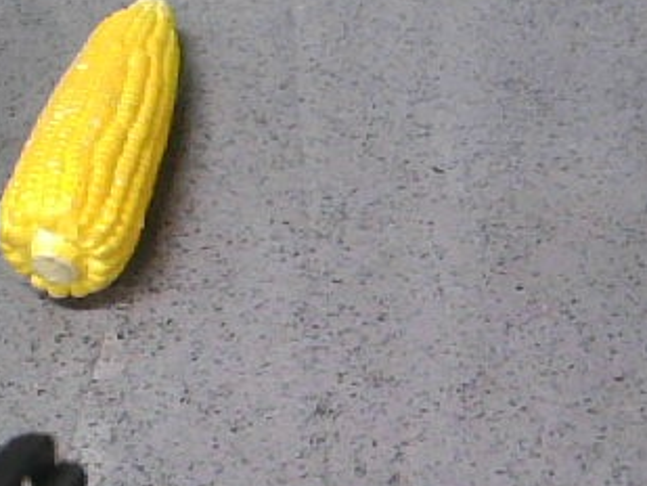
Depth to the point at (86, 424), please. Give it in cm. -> Roughly 36 cm from the viewpoint.
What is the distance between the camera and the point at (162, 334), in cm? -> Somewhere near 39 cm.
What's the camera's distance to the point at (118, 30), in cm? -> The camera is 46 cm from the point at (118, 30).
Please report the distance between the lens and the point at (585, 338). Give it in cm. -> I'd estimate 38 cm.
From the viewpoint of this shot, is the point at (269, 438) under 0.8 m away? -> Yes
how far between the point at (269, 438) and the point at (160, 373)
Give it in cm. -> They're about 5 cm apart.
